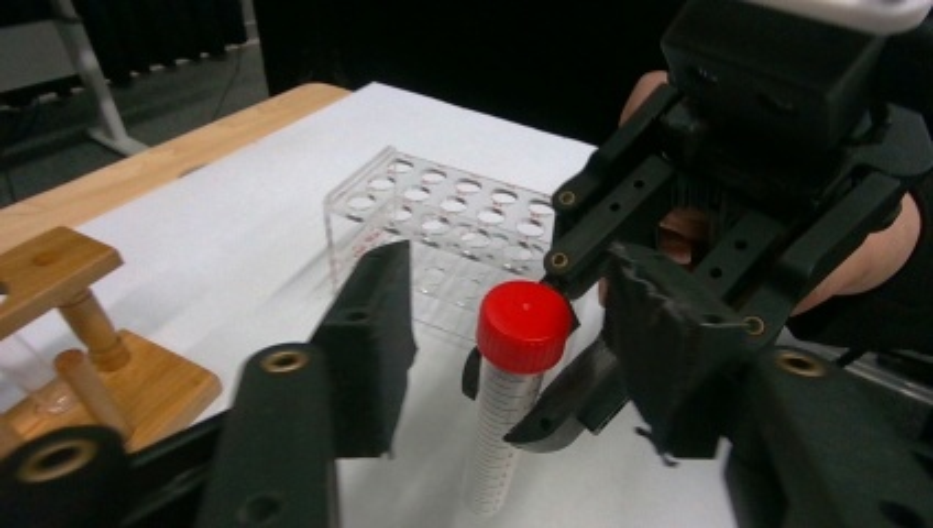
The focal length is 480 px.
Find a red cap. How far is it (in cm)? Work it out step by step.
Location: (527, 320)
Endpoints: (478, 327), (571, 327)
Apparent size = 571 - 478 = 93 px
Real size ≈ 2.1 cm
Depth = focal length × real size / apparent size = 480 × 2.1 / 93 = 10.8 cm
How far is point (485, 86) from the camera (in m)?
1.115
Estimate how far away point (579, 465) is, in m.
0.240
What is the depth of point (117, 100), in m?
1.826
